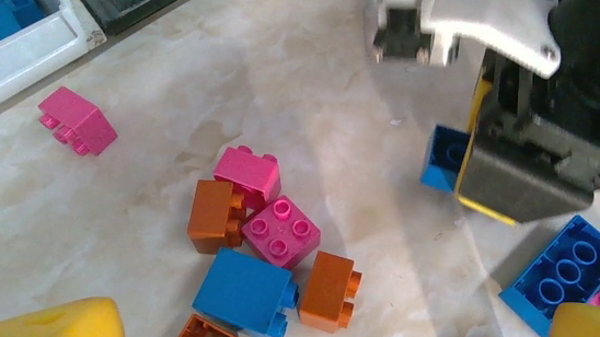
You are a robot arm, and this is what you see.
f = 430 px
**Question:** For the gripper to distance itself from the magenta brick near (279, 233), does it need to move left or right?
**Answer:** Right.

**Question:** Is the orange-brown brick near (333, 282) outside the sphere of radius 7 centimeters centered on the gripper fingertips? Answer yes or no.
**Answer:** Yes.

